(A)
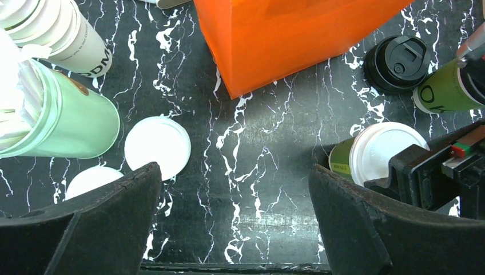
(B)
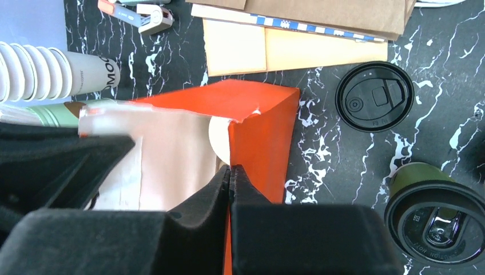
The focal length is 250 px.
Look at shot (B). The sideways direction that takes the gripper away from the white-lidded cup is right.
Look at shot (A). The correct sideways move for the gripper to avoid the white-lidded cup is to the right.
